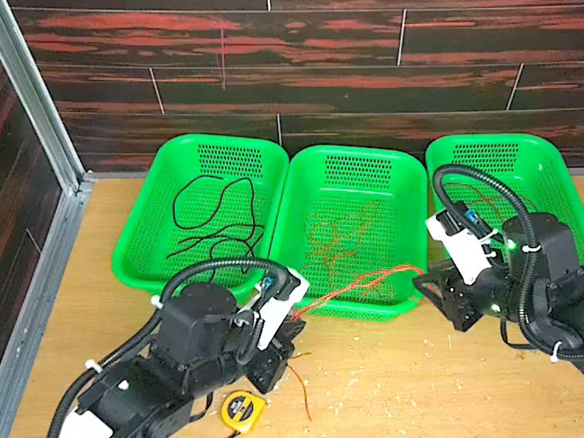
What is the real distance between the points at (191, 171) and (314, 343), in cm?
45.9
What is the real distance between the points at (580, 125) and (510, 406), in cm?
59.6
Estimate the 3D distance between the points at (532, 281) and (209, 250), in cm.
66.4
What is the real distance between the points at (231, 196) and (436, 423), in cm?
59.4
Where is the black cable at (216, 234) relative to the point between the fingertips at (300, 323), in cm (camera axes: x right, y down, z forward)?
-17.8, -11.3, 37.6
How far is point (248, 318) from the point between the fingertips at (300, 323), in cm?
10.1
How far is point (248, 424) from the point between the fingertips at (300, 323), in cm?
23.8
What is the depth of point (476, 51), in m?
1.013
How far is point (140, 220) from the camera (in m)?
1.039
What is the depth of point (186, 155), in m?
1.163
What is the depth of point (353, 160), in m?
1.139
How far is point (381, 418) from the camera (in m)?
0.897
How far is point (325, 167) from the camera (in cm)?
115.5
